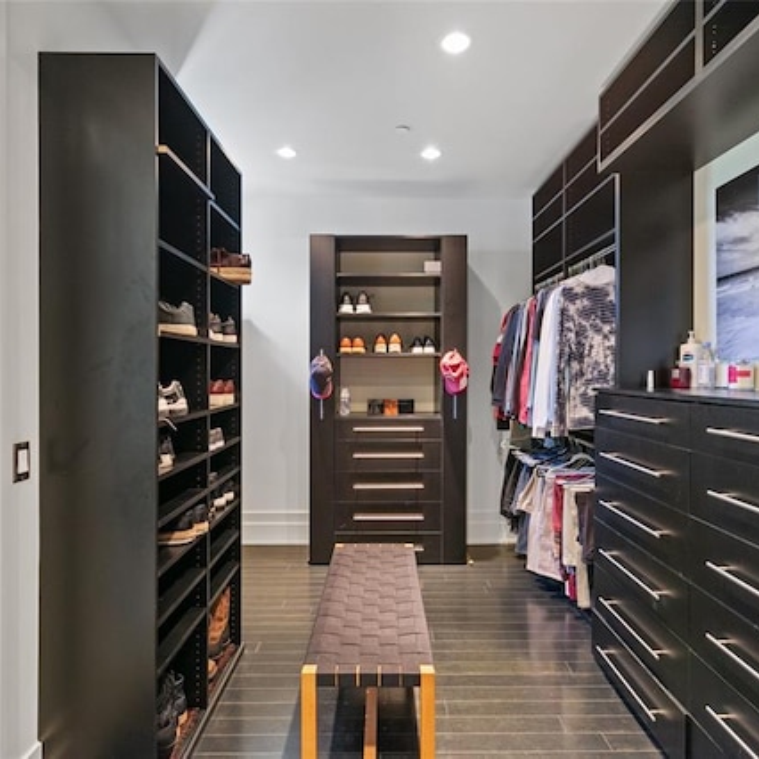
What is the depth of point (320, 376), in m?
3.961
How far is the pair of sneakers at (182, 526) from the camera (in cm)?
210.0
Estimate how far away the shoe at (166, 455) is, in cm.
197.9
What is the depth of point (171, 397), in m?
2.023
